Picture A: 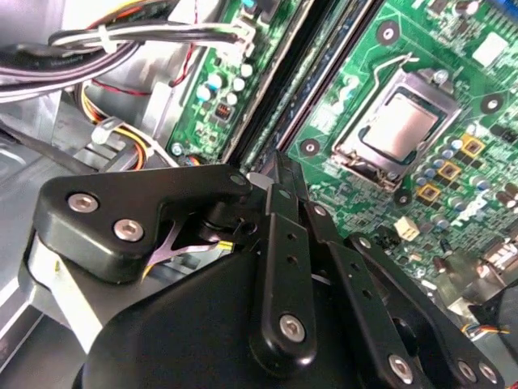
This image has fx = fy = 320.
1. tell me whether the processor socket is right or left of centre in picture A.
Right.
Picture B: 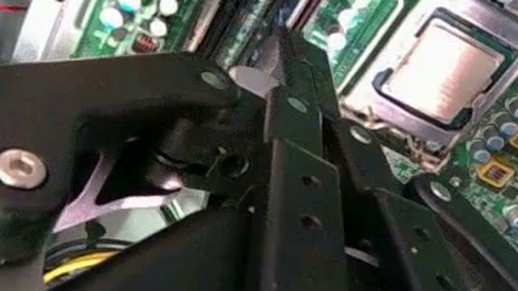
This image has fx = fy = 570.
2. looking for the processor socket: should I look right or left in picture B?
Right.
